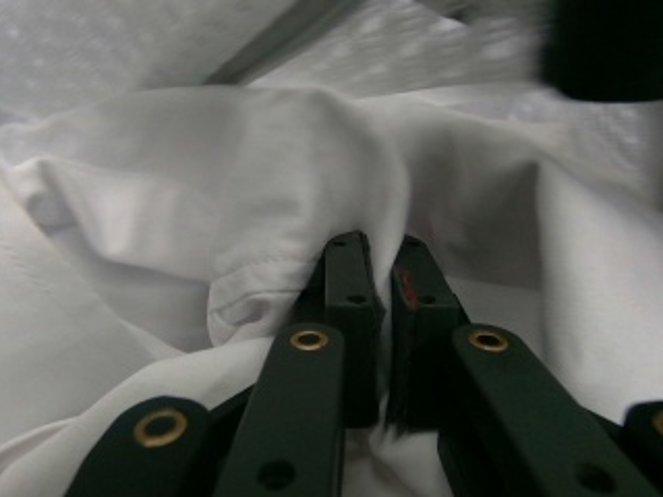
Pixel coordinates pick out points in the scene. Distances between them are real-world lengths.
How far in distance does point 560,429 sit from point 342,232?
63mm

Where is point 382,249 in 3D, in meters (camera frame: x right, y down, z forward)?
(0.011, 0.000, 0.097)

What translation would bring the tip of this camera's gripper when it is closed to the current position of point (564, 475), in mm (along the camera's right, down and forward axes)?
(17, 17, -65)

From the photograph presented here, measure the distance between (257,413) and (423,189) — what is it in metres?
0.087

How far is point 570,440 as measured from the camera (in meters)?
0.052

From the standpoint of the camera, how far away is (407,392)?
0.079 meters

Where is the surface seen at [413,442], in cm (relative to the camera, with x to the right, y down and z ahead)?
(1.5, 3.5, 8.0)

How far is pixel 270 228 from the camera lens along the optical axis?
103 mm

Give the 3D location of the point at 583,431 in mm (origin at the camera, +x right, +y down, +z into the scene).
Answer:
(30, 22, 53)

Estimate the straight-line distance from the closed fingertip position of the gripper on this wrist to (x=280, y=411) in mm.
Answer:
60

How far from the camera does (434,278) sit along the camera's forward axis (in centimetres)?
8.6

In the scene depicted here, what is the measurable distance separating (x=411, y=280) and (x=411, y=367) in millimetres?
16

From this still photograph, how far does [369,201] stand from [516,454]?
2.54 inches

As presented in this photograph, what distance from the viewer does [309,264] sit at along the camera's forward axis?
100mm

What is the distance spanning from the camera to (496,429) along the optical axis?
5.6 centimetres

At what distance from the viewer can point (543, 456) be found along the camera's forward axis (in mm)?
50

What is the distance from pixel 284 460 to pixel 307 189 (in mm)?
68

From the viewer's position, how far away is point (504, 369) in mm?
64

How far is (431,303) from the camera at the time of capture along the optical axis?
7.8 cm
